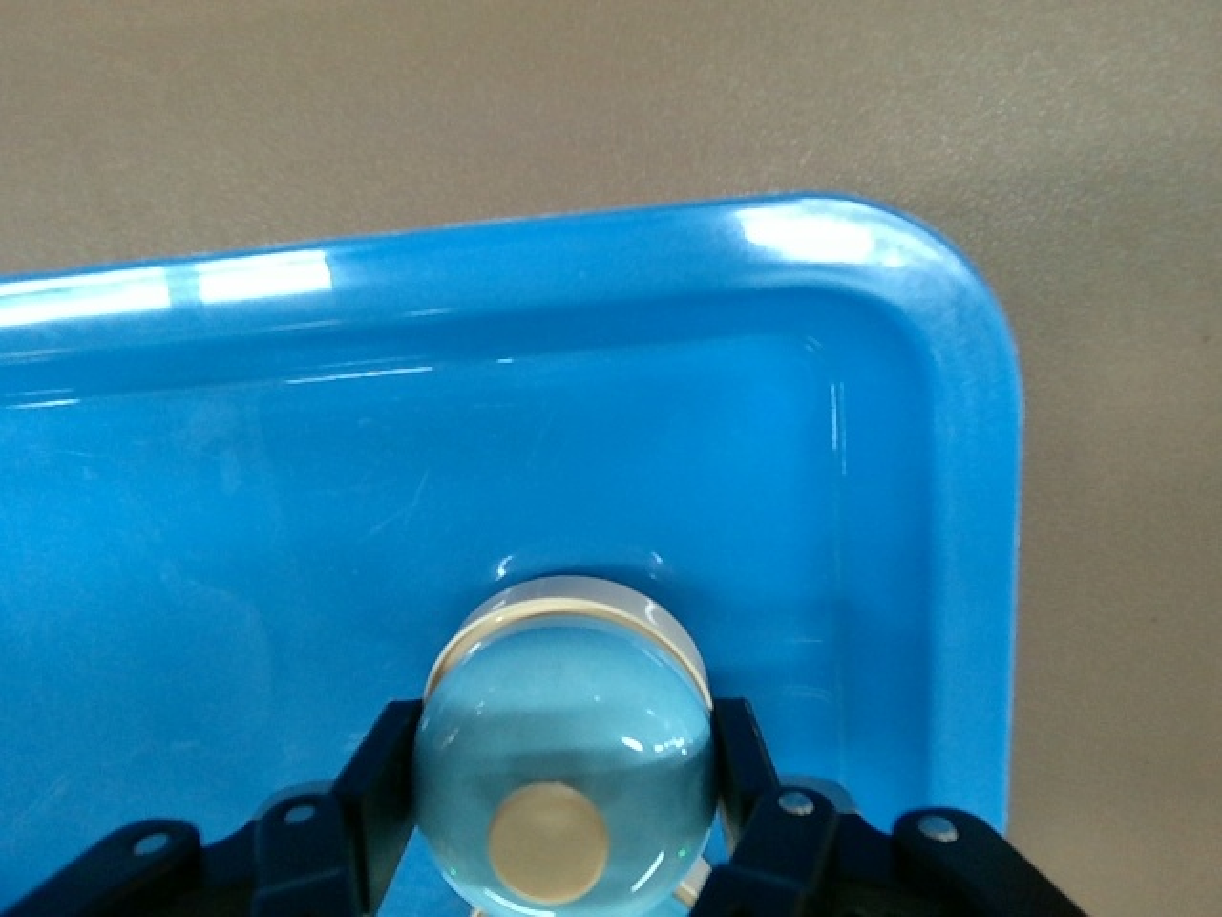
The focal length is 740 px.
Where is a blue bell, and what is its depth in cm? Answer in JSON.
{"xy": [566, 767], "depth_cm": 11.8}
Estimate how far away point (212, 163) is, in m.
0.147
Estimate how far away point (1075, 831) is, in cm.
17.2
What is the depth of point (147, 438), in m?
0.159
